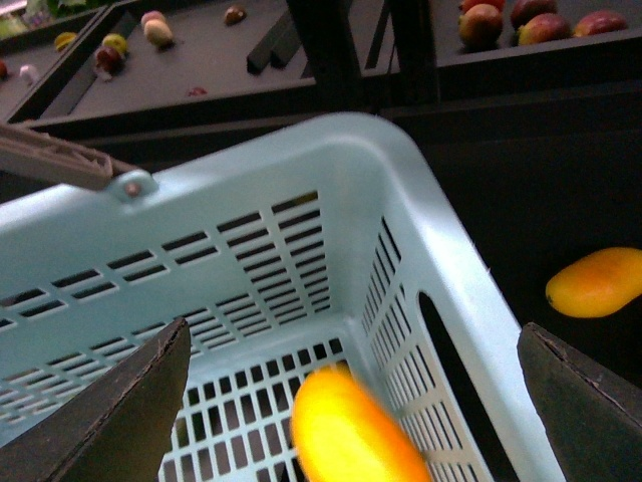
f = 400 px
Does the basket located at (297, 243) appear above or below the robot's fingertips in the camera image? above
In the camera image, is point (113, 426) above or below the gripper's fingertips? below
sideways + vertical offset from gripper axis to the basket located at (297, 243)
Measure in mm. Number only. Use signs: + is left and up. 23, -51
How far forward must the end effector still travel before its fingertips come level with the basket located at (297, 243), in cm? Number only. 13.5
